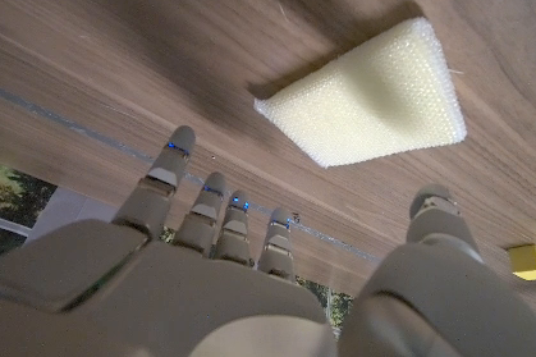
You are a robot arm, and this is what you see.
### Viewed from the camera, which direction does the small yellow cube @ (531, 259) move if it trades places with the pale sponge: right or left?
Left

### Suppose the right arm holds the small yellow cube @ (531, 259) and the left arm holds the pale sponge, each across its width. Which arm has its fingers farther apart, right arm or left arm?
Left arm

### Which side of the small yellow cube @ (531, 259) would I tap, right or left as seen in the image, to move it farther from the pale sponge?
Left

